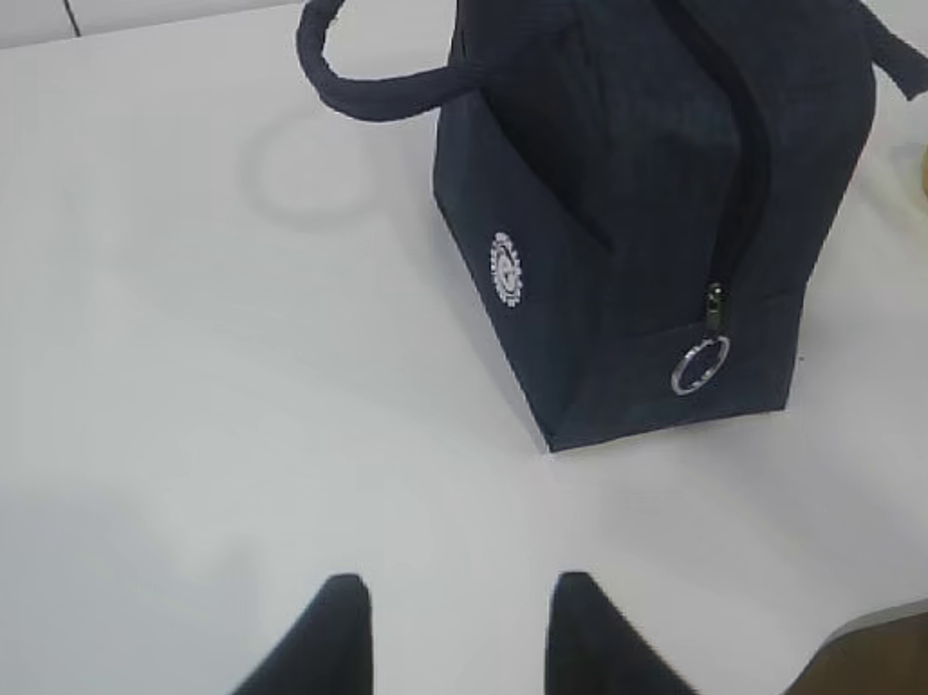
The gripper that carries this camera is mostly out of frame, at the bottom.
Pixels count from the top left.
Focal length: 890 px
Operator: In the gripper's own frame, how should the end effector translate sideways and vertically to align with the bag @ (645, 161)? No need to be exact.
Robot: right 0.06 m; up 0.04 m
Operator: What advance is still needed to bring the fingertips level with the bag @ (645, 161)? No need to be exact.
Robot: 0.21 m
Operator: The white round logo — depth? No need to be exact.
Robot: 0.41 m
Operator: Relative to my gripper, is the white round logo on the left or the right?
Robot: right
